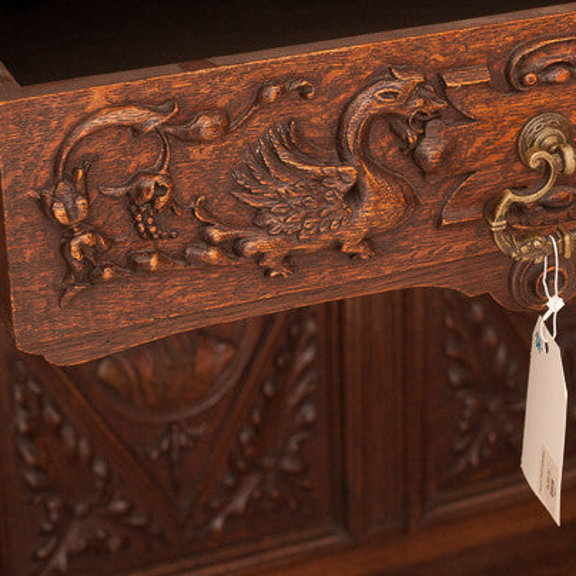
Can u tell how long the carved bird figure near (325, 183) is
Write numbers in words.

fourteen centimetres

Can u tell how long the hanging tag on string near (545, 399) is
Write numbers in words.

fifteen centimetres

